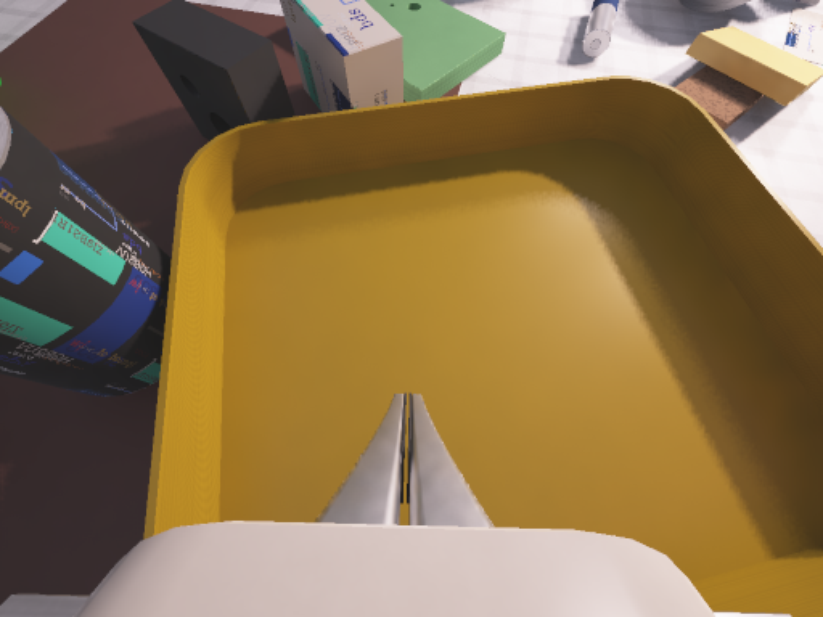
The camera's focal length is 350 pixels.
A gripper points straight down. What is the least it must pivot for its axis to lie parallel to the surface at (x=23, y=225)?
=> 0 degrees
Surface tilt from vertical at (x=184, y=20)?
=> 90 degrees
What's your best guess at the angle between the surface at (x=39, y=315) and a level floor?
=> 90 degrees
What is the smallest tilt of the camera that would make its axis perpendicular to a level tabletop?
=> 25 degrees
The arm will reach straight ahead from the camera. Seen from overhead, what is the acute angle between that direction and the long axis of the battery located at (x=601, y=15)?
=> 19 degrees
